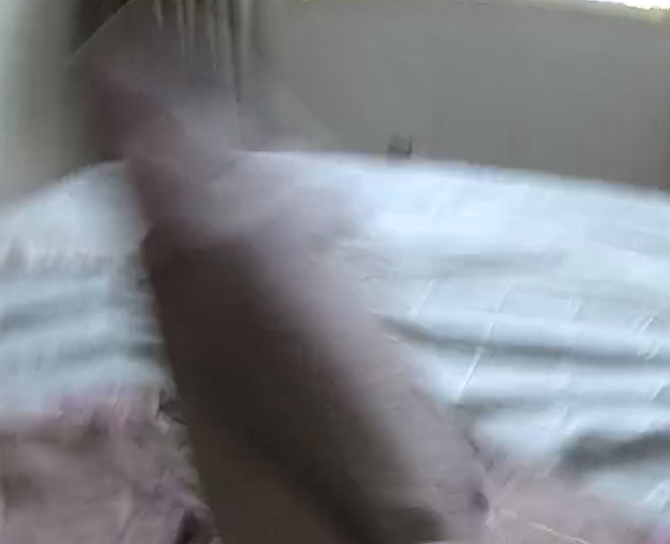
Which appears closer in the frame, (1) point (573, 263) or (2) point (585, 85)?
(1) point (573, 263)

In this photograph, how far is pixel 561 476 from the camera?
0.33 meters

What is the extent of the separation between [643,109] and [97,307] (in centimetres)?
207.6

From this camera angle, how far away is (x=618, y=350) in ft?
1.58

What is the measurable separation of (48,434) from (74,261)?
449 millimetres

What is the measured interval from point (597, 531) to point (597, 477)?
49 millimetres

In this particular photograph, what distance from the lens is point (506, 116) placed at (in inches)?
87.21

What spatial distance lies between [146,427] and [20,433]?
3.45 inches

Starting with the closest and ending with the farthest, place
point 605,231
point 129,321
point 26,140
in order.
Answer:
point 129,321 → point 605,231 → point 26,140

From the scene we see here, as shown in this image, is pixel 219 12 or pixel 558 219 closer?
pixel 558 219

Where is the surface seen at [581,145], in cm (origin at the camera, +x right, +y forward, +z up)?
(87.2, 216.7, 50.7)

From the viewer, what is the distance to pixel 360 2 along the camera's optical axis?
87.63 inches

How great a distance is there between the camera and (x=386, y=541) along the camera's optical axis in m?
0.09

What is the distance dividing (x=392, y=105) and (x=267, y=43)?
0.55 m

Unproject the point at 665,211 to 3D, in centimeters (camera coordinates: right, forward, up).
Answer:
(56.7, 99.7, 13.6)

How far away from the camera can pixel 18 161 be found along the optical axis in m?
1.91

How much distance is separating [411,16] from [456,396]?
2081 mm

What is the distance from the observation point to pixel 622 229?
85.7 centimetres

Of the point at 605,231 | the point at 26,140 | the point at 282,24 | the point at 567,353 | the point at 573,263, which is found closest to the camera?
the point at 567,353

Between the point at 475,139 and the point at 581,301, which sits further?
the point at 475,139

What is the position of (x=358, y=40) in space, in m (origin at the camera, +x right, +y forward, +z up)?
(0.060, 2.271, 0.893)

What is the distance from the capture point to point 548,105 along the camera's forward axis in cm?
216.1

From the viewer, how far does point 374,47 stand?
7.427ft
